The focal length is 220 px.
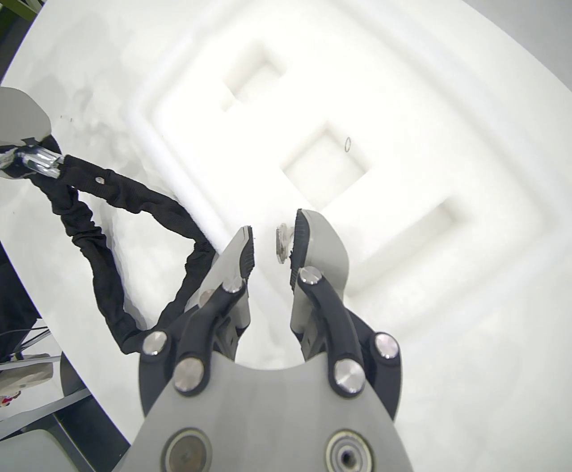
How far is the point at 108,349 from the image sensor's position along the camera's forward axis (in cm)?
25.9

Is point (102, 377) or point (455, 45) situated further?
point (102, 377)

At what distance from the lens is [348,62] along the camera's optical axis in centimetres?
15.0

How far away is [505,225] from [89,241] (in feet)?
1.187

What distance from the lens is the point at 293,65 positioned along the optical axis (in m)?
0.161

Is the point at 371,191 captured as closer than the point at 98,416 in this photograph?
Yes

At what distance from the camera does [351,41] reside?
14.8cm

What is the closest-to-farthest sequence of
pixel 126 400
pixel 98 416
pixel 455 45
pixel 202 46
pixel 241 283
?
pixel 241 283 < pixel 455 45 < pixel 202 46 < pixel 126 400 < pixel 98 416

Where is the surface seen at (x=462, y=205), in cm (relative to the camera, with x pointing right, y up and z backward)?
(12.3, 1.6, -13.7)

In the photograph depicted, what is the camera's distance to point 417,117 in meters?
0.140

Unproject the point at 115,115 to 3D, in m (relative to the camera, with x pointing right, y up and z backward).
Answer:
(-0.189, 0.133, -0.238)

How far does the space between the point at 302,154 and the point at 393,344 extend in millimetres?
145

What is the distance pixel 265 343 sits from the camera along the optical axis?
212 millimetres

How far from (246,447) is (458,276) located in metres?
0.155

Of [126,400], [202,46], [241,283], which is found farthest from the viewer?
[126,400]

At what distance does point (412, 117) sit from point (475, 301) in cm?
12.8

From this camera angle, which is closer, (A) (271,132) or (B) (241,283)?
(B) (241,283)

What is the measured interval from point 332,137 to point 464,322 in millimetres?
156

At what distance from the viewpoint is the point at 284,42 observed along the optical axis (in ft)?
0.530

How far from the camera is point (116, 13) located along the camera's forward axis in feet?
0.767

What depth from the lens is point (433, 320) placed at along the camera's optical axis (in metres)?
0.135

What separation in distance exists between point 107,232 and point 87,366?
0.186 m

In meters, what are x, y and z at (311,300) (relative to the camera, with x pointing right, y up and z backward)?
(0.011, -0.024, -0.074)
